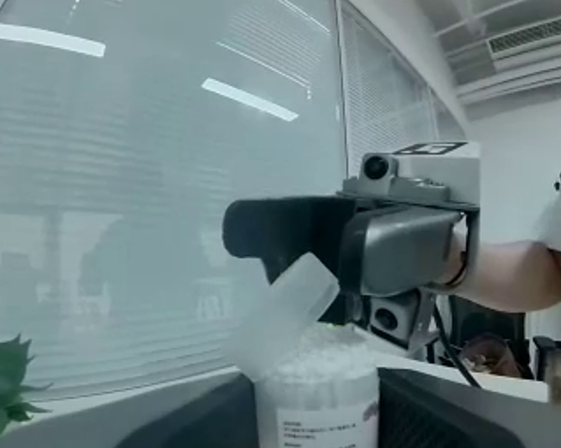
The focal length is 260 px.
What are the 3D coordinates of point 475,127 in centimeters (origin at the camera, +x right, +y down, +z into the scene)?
(206.9, -109.6, 233.6)

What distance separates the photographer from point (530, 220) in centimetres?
185.3

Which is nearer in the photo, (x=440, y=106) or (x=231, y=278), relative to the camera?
(x=231, y=278)

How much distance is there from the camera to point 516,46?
1.713 m

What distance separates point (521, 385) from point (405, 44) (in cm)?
197.3

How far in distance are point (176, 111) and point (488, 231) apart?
9.198 feet

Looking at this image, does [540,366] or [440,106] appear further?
[440,106]

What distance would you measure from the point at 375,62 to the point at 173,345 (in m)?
1.498

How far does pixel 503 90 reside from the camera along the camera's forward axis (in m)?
1.945

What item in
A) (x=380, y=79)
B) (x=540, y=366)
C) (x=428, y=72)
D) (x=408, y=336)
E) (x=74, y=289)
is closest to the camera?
(x=408, y=336)

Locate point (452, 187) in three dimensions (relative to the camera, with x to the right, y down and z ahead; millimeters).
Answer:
(112, -26, 152)

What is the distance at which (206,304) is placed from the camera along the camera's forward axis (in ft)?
1.915

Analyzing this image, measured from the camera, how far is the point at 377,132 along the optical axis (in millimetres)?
1133

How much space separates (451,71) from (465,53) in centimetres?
24.6

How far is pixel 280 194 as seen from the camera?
749 mm

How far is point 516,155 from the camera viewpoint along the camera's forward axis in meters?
1.994

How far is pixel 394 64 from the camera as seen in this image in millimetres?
1394

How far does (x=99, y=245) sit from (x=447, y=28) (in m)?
3.087

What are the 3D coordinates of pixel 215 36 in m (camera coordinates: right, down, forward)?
(-0.193, -0.522, 0.662)

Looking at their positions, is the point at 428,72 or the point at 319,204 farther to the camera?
the point at 428,72

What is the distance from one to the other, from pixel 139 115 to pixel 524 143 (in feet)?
10.083

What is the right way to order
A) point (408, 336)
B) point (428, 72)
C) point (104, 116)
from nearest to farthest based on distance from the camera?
point (408, 336) → point (104, 116) → point (428, 72)

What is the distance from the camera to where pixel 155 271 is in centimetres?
52.8
